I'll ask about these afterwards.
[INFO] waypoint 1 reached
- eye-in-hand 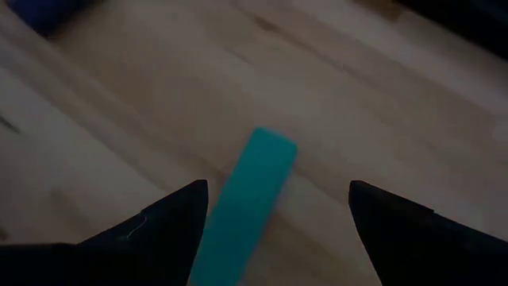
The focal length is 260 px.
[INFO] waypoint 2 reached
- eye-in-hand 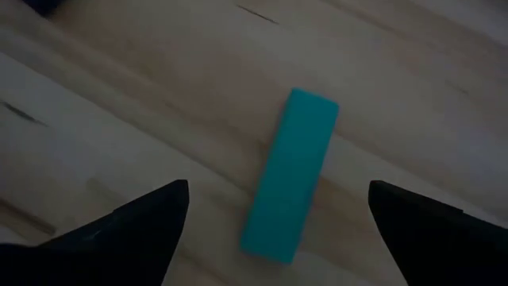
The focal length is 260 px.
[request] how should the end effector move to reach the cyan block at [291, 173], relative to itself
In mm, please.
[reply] 5 to the right, 3 up, 8 forward
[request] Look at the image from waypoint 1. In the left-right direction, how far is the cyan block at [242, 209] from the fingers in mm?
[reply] 17 to the left
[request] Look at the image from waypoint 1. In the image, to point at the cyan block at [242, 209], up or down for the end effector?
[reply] down
